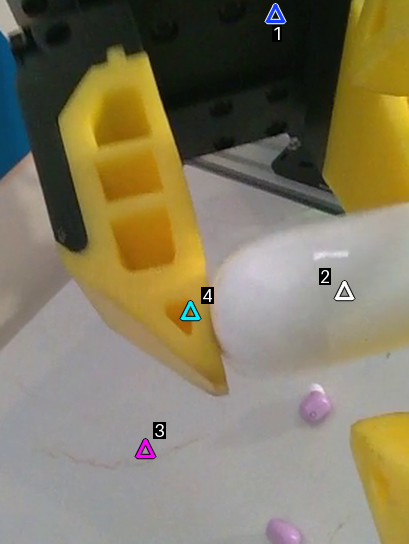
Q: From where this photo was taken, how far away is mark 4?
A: 3.9 inches
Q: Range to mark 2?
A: 2.9 inches
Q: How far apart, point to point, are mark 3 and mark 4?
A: 14.5 inches
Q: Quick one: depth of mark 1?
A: 5.1 inches
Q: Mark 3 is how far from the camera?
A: 17.3 inches
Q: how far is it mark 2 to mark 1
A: 3.3 inches
